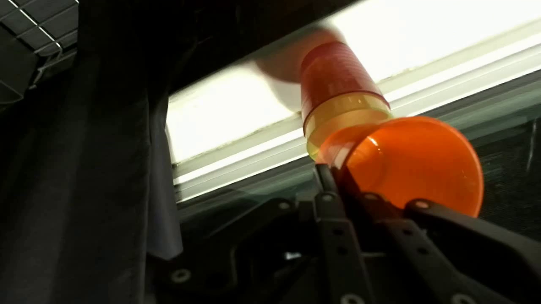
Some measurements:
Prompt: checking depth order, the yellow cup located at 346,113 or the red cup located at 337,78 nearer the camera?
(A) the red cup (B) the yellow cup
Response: (B) the yellow cup

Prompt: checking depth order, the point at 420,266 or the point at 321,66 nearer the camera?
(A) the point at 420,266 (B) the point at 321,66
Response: (A) the point at 420,266

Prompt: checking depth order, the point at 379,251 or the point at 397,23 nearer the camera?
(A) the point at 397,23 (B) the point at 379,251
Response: (B) the point at 379,251

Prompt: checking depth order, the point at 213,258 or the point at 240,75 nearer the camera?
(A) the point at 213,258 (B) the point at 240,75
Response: (A) the point at 213,258

